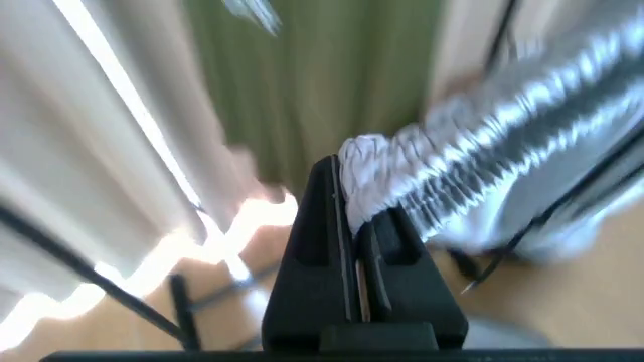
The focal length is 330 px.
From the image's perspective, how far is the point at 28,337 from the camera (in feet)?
2.738

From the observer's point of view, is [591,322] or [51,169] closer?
[51,169]

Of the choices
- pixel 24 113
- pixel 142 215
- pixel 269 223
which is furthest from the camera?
pixel 269 223

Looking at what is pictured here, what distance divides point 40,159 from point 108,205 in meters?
0.155

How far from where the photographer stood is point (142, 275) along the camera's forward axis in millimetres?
872

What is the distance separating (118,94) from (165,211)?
0.318 meters

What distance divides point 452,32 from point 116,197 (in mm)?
806

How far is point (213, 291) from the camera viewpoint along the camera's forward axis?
2.922 ft

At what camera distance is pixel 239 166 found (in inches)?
31.83

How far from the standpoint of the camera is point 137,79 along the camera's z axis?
0.522 m

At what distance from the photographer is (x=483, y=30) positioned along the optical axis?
79.9 centimetres

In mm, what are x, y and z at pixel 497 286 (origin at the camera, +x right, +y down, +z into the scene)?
(470, 278, 849)

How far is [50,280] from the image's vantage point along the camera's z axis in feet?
2.522

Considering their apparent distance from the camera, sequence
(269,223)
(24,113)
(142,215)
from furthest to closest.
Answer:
(269,223) > (142,215) > (24,113)

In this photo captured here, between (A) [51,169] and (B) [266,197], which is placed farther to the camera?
(B) [266,197]

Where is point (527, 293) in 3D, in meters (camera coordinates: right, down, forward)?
(0.539, 0.290, 0.830)

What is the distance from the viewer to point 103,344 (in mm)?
833

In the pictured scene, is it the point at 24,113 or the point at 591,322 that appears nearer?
the point at 24,113

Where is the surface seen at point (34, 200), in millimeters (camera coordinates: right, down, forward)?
(-503, 37, 578)

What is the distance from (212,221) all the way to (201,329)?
0.903 feet

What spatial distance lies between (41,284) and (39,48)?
0.607 metres

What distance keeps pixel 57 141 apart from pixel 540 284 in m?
1.100

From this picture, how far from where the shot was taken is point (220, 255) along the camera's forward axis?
942 mm
